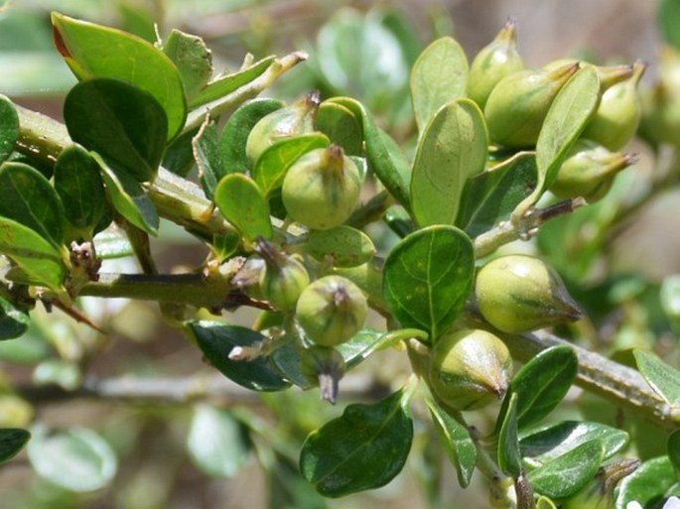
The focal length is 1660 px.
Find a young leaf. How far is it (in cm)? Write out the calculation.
Pixel: (122, 64)
Edges: (52, 19), (186, 106)
Size in the image = √((186 − 52)² + (106 − 19)²) = 160 px
Physical size ≈ 1.9 cm
Depth = focal length × physical size / size in the image = 1660 × 1.9 / 160 = 19.7 cm
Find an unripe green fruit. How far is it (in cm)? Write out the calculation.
Pixel: (522, 295)
Edges: (476, 282), (580, 310)
Size in the image = √((580 − 476)² + (310 − 282)²) = 108 px
Physical size ≈ 1.3 cm
Depth = focal length × physical size / size in the image = 1660 × 1.3 / 108 = 20.0 cm
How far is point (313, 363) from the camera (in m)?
0.184
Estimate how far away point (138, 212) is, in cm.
18.9
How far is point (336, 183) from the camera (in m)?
0.187
